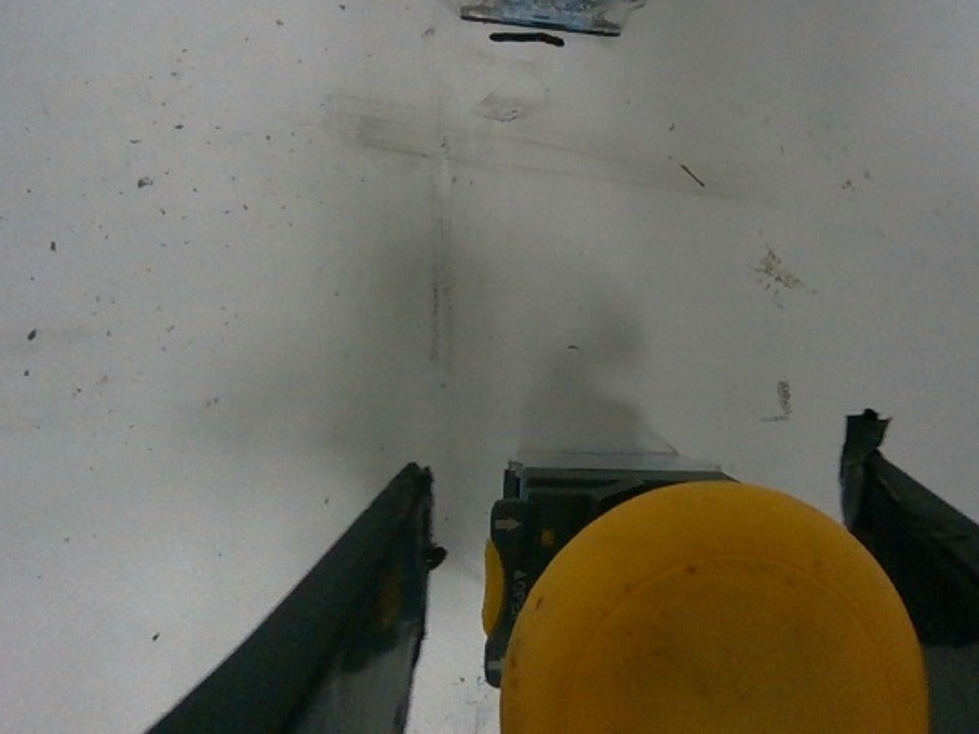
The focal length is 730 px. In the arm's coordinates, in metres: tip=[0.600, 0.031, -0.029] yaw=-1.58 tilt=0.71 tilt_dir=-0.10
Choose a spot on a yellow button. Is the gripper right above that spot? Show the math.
Yellow button: at (712, 609)
Where the gripper would land: (602, 468)
Gap right in the image ≈ 0.003 m
Gap up in the image ≈ -0.010 m
Image right, in the arm's axes = (cos(yaw), sin(yaw)) = (cos(-1.58), sin(-1.58)) = (-0.009, -1.000)
Image up, in the arm's axes = (-sin(yaw), cos(yaw)) = (1.000, -0.009)
Move = gap right × image right + gap up × image up = 0.003 × (-0.009, -1.000) + (-0.010) × (1.000, -0.009) = (-0.010, -0.003) m
New position = tip + move = (0.600, 0.031) + (-0.010, -0.003) = (0.590, 0.028) m
Distance to move = √((-0.010)² + (-0.003)²) = 0.010 m
Lined up (within 0.02 m)? 0.010 < 0.02, so yes
